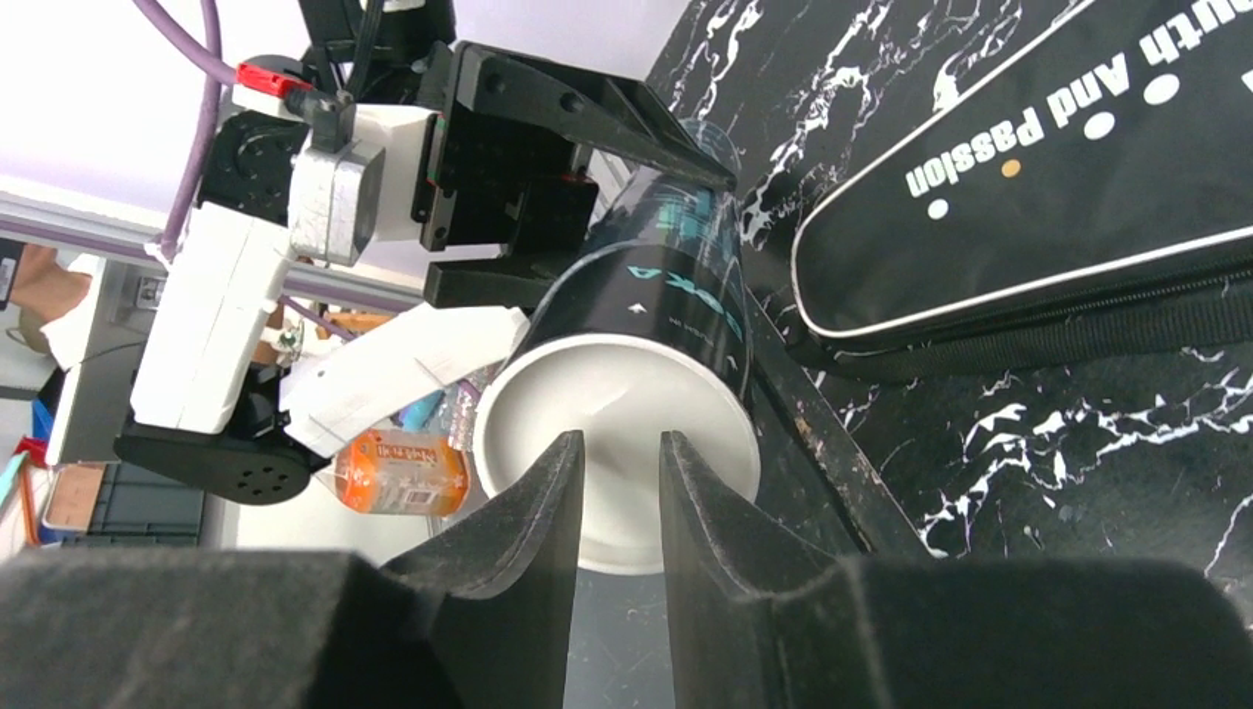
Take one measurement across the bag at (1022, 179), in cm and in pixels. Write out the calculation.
True size ≈ 16.2 cm
Edge pixels: (1022, 50), (1022, 365)
Size in pixels = 365 − 50 = 315 px
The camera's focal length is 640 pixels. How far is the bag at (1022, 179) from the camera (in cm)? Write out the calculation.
Depth = focal length × true size / size in pixels = 640 × 16.2 / 315 = 32.9 cm
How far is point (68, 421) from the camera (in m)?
0.75
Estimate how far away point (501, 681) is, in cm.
6.0
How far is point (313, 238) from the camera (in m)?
0.25
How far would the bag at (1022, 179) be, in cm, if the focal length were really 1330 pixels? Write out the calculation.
Depth = focal length × true size / size in pixels = 1330 × 16.2 / 315 = 68.4 cm
